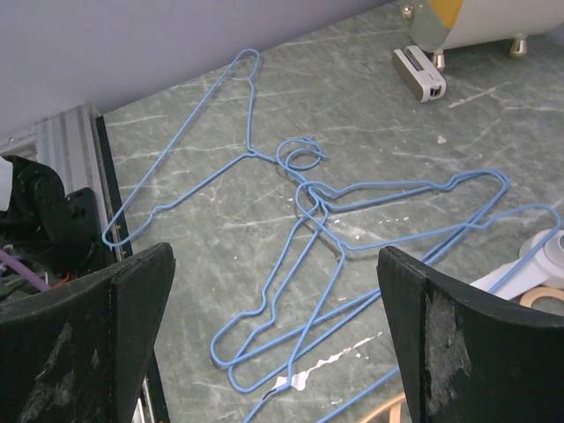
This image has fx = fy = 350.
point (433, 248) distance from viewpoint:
39cm
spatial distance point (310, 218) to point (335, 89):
24cm
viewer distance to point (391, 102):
52cm
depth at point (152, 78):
61cm
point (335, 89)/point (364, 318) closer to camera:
Point (364, 318)
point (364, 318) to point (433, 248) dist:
11cm
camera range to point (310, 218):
42cm
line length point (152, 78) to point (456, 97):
50cm
